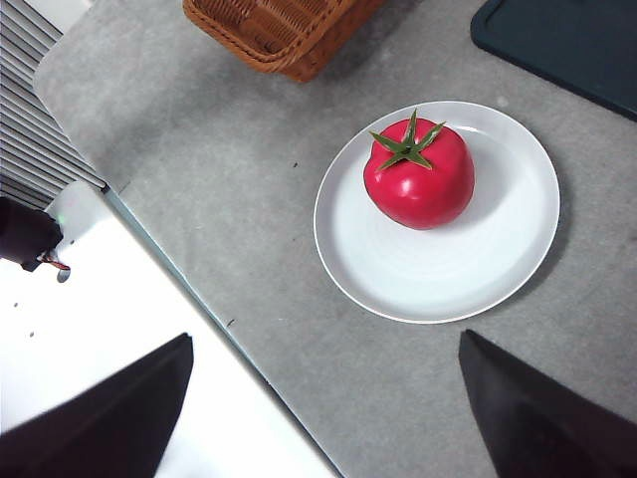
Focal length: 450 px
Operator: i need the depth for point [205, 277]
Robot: Looks like 42.1 centimeters.
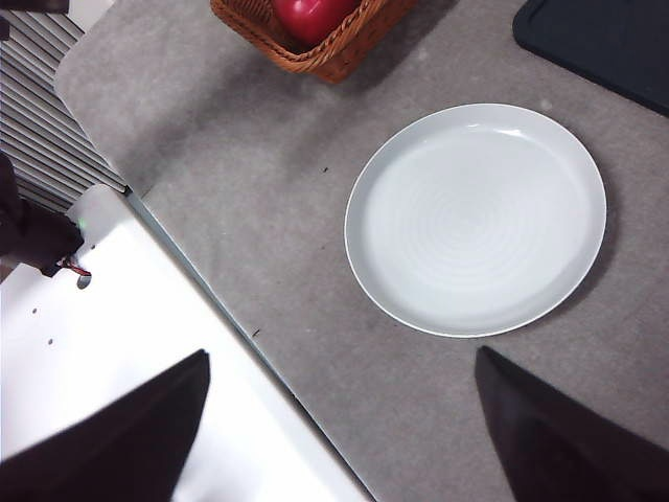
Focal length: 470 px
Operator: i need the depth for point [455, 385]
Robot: Looks like 32.2 centimeters.
